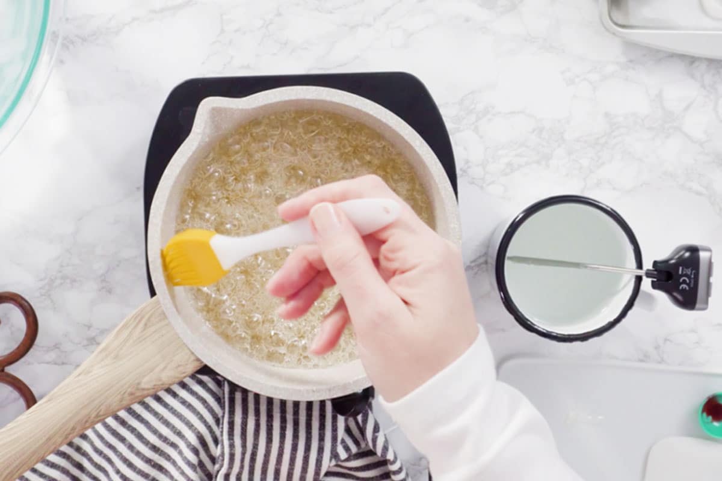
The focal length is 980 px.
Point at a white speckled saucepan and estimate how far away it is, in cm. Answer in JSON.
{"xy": [167, 212], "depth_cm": 58.0}
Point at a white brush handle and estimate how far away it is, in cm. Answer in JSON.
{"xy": [302, 230], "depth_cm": 55.1}
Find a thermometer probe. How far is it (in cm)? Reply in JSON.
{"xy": [663, 274], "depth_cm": 62.6}
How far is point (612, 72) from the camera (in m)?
0.708
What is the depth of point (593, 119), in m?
0.707
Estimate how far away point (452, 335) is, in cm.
51.0
